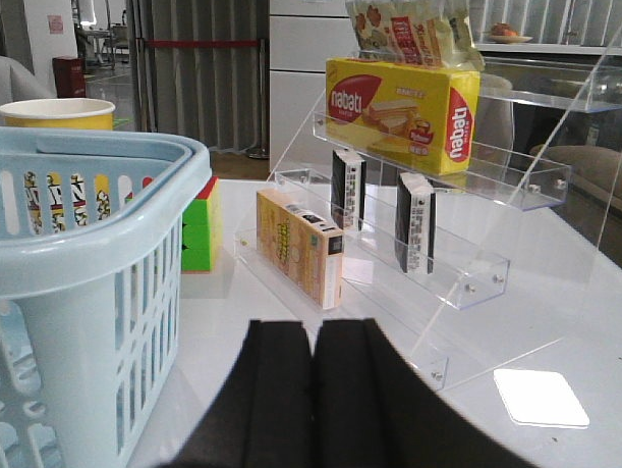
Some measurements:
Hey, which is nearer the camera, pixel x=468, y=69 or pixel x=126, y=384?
Pixel x=126, y=384.
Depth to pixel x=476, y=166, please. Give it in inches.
Roughly 18.3in.
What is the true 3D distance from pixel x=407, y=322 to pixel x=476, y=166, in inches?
Roughly 6.5in.
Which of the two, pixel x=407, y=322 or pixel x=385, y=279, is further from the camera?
Pixel x=385, y=279.
